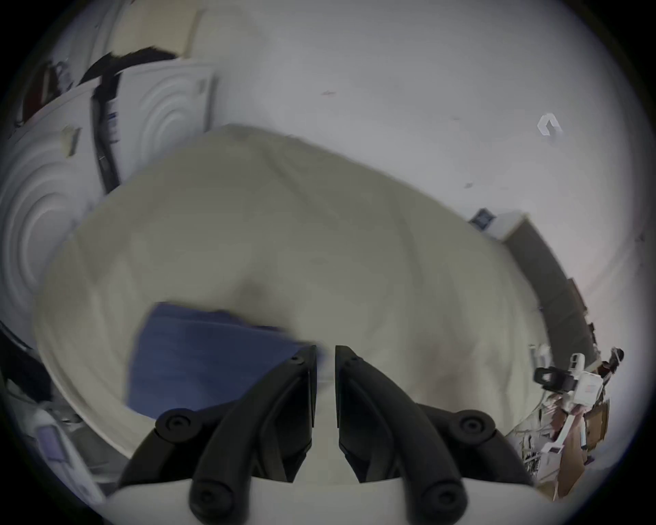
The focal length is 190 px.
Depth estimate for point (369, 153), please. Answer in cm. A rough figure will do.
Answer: ~89 cm
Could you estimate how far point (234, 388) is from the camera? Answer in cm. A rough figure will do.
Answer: ~21 cm
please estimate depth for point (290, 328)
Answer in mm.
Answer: ~297 mm
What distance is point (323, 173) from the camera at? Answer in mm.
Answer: ~731 mm
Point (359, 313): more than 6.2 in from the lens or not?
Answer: Yes
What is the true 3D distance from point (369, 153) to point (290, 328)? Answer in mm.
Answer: ~939 mm
